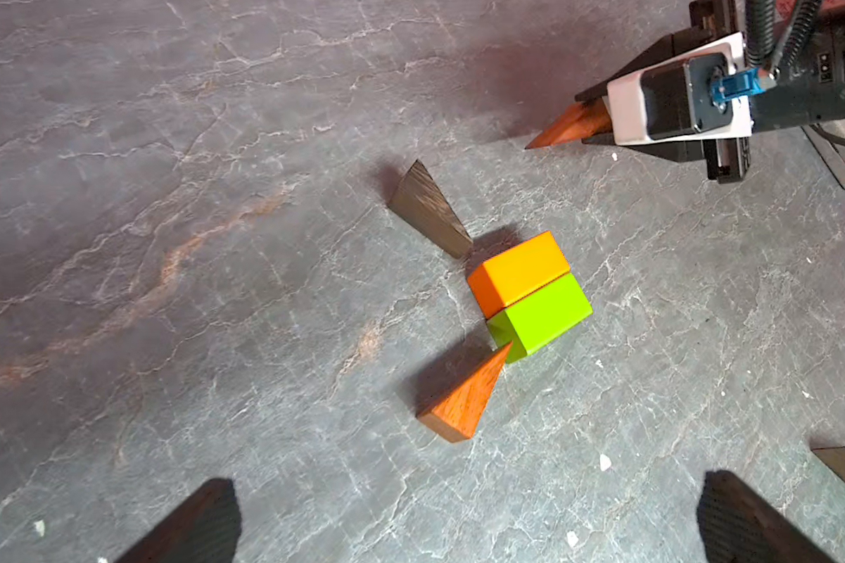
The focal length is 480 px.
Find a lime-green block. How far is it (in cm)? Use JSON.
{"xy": [538, 319], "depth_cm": 29.7}
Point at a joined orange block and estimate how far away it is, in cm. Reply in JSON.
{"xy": [528, 266], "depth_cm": 31.0}
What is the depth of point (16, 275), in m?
0.230
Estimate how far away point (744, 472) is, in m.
0.346
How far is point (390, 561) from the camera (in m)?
0.241
